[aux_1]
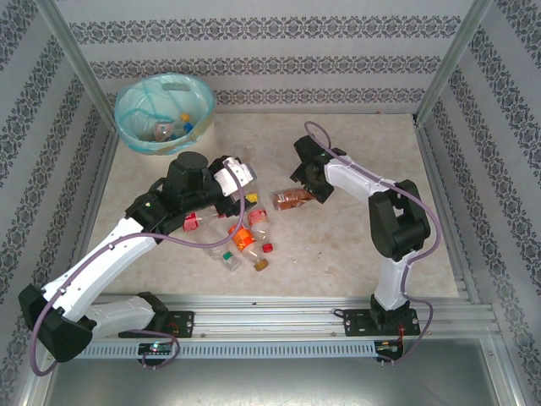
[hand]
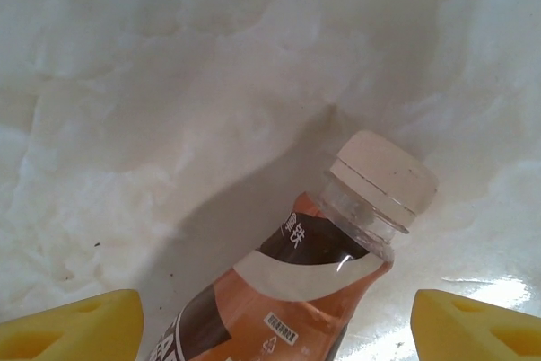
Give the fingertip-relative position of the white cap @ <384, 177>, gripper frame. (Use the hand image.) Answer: 3 cm to the right, 3 cm up, 2 cm forward
